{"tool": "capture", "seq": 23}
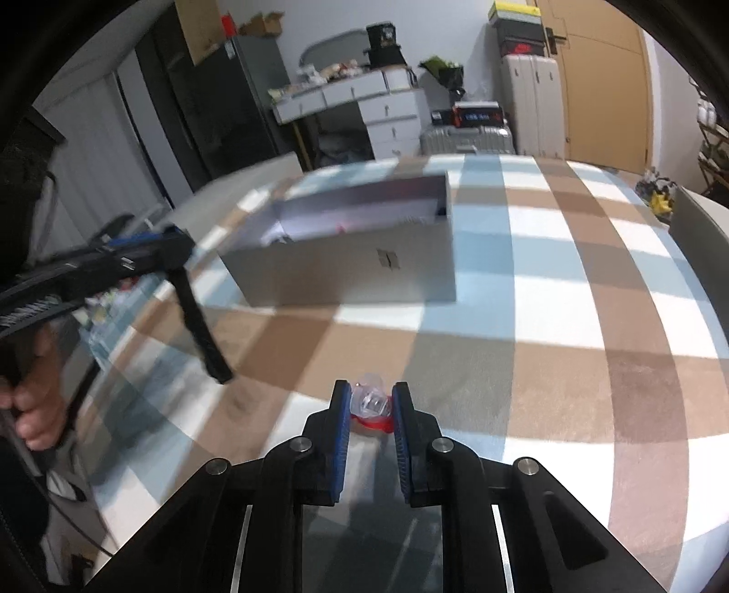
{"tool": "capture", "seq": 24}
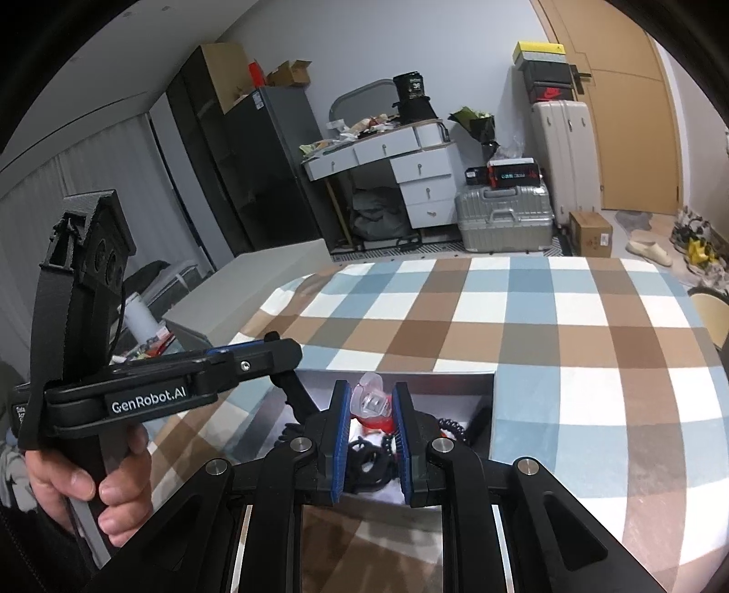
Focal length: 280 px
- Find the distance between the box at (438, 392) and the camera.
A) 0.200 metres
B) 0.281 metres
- A)
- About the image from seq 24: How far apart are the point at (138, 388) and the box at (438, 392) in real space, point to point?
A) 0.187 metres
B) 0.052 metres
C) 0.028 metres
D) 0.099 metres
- A)
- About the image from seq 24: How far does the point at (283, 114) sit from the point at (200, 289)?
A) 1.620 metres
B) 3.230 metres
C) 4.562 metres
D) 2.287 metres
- A)
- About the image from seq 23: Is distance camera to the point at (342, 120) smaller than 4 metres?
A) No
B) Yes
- B)
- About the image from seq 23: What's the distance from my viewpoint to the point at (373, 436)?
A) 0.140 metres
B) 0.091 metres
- A)
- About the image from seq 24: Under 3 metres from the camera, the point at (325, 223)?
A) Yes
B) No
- A)
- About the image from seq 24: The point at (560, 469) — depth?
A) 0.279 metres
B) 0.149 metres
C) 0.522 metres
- B)
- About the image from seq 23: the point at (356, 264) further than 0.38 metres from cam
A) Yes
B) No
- B)
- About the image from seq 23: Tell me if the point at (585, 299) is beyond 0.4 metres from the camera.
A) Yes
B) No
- B)
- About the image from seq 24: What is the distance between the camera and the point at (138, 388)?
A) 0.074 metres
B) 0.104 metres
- A)
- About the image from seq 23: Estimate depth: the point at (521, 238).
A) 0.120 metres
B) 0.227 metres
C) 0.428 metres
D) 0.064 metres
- B)
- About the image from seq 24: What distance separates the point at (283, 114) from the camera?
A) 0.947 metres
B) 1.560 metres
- B)
